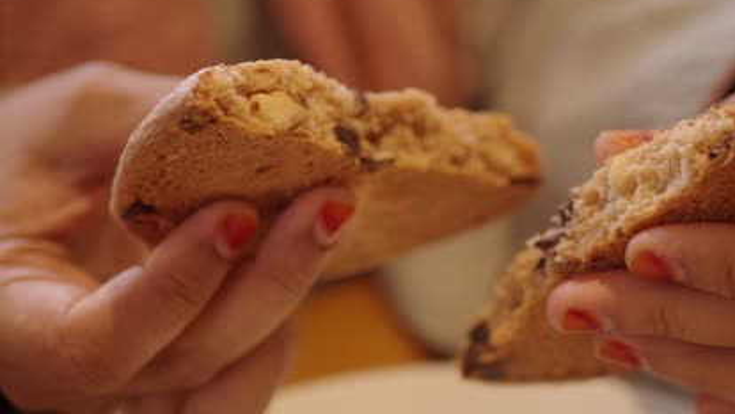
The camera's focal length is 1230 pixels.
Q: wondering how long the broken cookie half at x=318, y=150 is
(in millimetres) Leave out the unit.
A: 78
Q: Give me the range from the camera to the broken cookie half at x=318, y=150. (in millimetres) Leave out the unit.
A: 222
